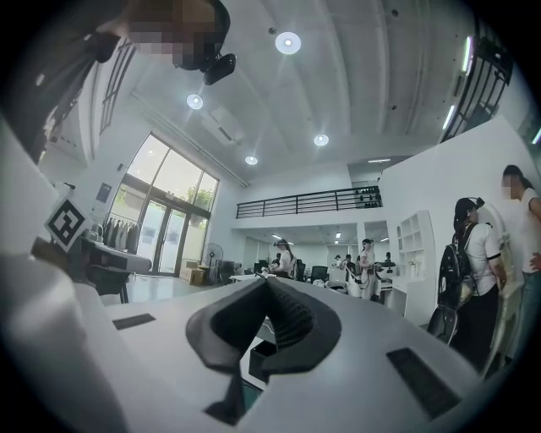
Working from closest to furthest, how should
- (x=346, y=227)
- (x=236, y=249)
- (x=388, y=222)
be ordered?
(x=388, y=222) < (x=346, y=227) < (x=236, y=249)

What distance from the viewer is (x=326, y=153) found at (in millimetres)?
5031

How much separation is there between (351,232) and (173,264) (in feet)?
22.111

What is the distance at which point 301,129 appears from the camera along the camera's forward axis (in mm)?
4496

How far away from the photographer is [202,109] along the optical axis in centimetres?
318.7

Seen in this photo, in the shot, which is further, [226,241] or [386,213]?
[226,241]

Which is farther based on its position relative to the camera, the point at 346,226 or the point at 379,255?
the point at 379,255

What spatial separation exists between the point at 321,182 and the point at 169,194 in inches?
222.82

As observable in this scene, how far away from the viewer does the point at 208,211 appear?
5.134 m

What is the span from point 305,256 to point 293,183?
4.546 metres

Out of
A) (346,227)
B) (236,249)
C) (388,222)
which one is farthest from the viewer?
(236,249)

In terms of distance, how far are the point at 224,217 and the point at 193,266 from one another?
2444mm

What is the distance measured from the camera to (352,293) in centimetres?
245.3

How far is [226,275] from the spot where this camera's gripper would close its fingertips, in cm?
326.9

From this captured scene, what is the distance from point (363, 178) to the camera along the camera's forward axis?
17.643ft

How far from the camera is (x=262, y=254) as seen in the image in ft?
25.814

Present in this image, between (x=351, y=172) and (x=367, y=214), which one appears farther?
(x=351, y=172)

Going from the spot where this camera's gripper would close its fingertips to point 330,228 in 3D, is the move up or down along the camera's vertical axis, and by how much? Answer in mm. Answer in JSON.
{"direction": "down", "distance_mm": 470}

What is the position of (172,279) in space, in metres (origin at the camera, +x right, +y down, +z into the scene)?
(-3.148, 2.100, 3.282)

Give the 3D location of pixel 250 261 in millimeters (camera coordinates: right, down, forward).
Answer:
(-1080, 2605, 6774)

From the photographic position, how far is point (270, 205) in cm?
552.3

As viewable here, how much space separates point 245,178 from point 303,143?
3.350 m

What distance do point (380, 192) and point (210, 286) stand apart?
251.81 inches

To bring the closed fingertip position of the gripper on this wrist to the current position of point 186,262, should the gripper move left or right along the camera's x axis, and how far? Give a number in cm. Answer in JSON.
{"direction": "left", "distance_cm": 283.0}

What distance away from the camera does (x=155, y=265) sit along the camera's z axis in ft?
10.193

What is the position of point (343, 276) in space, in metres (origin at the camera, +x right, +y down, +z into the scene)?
(2.038, 1.731, 3.057)

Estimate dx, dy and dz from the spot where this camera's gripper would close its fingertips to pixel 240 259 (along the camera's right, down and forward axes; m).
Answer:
(-1.478, 2.178, 6.002)
